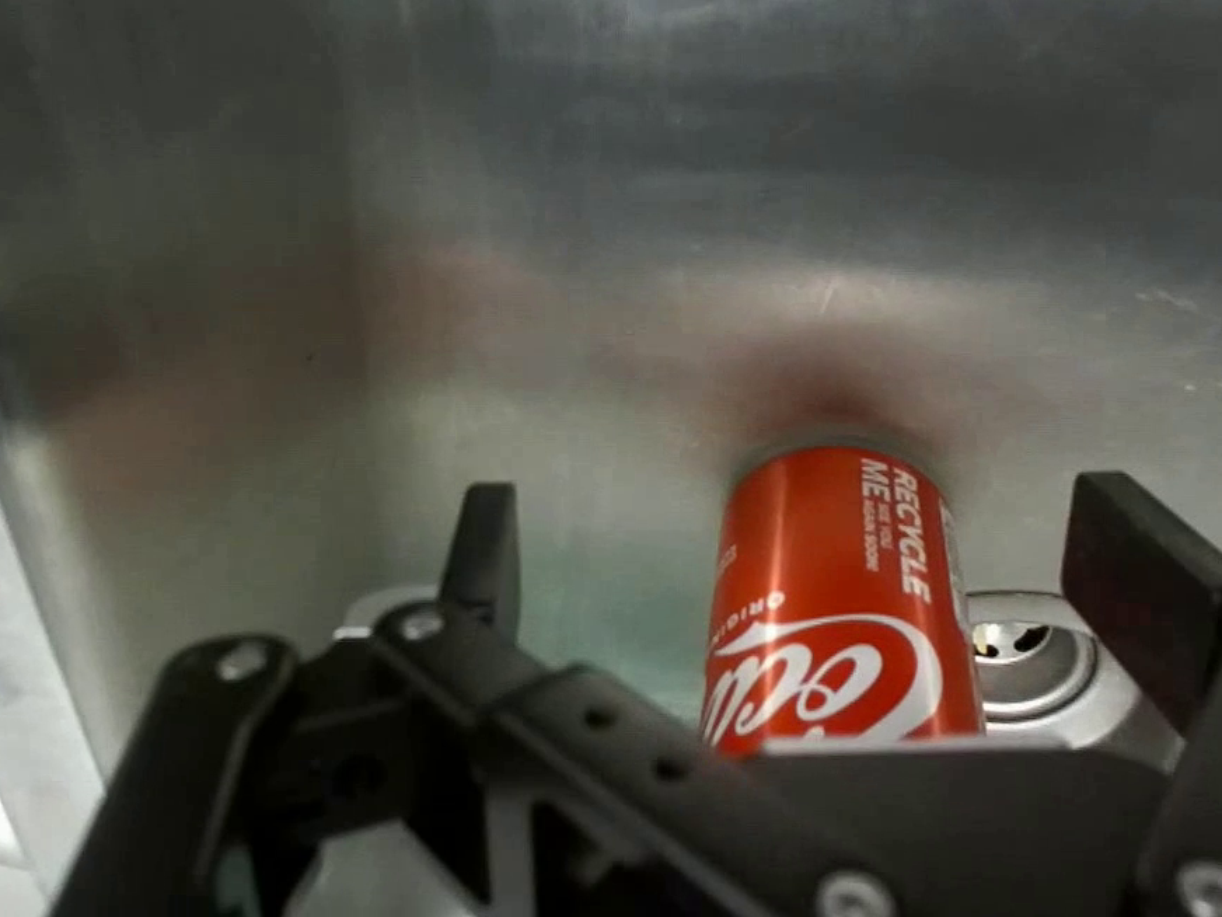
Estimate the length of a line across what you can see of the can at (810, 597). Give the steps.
Real size ≈ 5.4 cm
Opposite edges: (712, 605), (961, 587)
Size in pixels = √((961 − 712)² + (605 − 587)²) = 250 px
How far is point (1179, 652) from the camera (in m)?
0.13
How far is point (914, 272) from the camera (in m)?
0.22
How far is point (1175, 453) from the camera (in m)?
0.23
